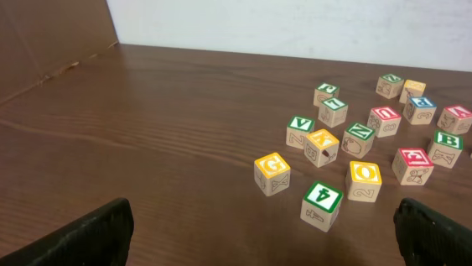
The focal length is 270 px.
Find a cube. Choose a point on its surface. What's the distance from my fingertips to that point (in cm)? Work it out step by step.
Where the fingertips would meet: pixel (258, 214), depth ≈ 9.5 cm
Cube: pixel (320, 206), depth ≈ 25.2 cm
Ahead = object depth - fingertip depth = 25.2 - 9.5 = 15.7 cm
Right of the fingertips ≈ 5.6 cm
Down from the fingertips ≈ 4.8 cm
Distance = sqrt(ahead^2 + right^2 + down^2) = sqrt(15.7^2 + 5.6^2 + 4.8^2) = 17.3 cm
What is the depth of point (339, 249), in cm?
24.8
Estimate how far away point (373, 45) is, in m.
0.563
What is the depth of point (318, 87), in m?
0.432
